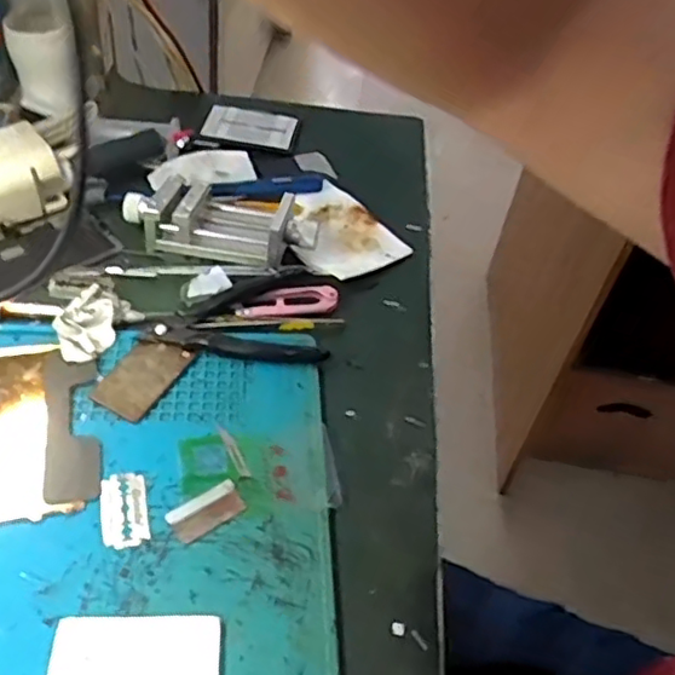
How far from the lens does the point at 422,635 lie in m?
0.352

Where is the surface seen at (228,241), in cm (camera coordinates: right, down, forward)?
(-7.7, -6.8, 50.1)

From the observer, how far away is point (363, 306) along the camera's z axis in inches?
19.48

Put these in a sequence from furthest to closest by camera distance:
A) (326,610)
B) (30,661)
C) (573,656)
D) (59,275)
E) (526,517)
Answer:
(526,517)
(573,656)
(59,275)
(326,610)
(30,661)

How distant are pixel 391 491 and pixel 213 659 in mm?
128

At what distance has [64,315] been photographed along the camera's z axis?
17.63 inches

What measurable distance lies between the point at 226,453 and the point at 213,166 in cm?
26.8

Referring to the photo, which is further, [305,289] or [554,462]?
[554,462]

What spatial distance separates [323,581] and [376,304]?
0.201m

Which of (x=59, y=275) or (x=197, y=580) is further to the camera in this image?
(x=59, y=275)

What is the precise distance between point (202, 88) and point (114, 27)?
0.097m

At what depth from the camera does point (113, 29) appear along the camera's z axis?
612 mm

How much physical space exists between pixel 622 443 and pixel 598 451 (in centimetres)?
4.5

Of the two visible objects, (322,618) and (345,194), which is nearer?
(322,618)

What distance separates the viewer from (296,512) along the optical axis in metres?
0.388

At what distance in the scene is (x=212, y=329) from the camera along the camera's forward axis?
18.05 inches

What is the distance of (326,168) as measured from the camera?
1.945 feet

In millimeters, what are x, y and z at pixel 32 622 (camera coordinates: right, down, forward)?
(-142, 132, 333)

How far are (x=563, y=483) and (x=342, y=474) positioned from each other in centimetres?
103.6

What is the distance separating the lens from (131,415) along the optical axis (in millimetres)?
416

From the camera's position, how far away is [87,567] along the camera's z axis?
0.353 m

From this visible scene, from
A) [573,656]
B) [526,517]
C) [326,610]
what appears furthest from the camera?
[526,517]

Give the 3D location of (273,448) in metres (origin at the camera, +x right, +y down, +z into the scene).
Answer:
(-0.036, 0.062, 0.409)
